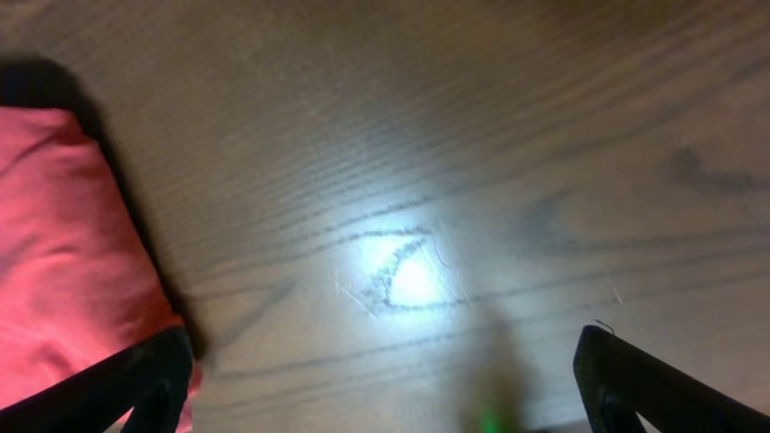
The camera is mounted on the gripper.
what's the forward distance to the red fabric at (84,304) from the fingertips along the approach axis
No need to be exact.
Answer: approx. 10 cm
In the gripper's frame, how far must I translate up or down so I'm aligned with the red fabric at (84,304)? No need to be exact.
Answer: 6 cm down
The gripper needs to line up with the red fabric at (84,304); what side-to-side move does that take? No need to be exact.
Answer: 16 cm left
